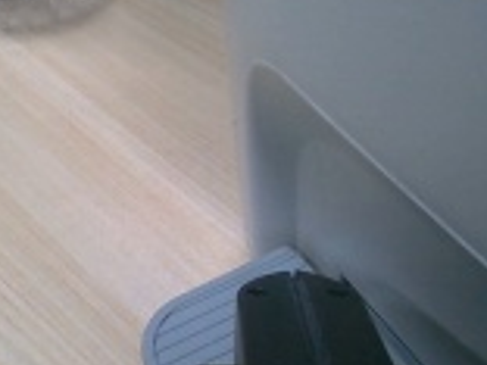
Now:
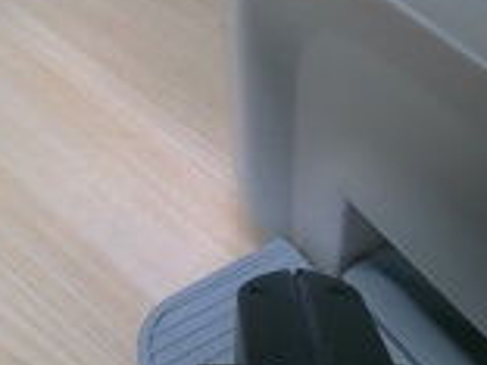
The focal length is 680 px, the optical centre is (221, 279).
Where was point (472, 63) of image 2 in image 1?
[421, 199]
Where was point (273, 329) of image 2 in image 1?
on the gripper
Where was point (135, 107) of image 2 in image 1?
[159, 171]
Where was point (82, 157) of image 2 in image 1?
[110, 217]
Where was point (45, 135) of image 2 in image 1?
[77, 196]
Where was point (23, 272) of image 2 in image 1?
[55, 324]
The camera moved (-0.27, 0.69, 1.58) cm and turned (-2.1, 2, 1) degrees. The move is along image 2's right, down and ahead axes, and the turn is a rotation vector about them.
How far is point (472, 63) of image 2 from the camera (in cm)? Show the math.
Match in image 1: (421, 199)
Lens distortion: small
Corrected for the turn = (421, 199) rotated by (2.1, -2, -1) degrees = (395, 171)
Shift in y = 171 - 63 = 108 px
Pixels from centre = 171 - 279 = -108 px
Depth = (focal length * move down - pixels from centre * move ahead) / shift = (680 * 0.69 - (-108) * 1.58) / 108 = (469.2 - (-170.64)) / 108 = 639.84 / 108 = 5.9 cm
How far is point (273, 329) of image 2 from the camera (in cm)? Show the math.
Match in image 1: it moves with the camera, so can't triangulate
Estimated depth ~ 8.5 cm
